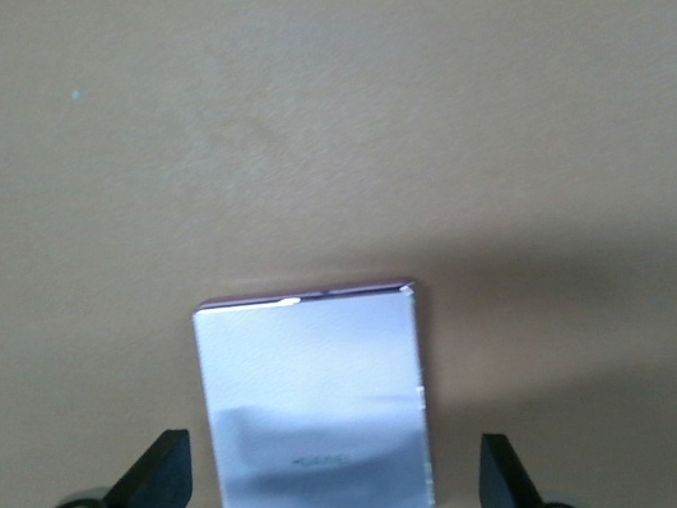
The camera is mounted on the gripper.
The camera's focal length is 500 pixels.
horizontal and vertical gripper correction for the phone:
Left: 0.01 m, up: 0.02 m
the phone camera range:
0.17 m
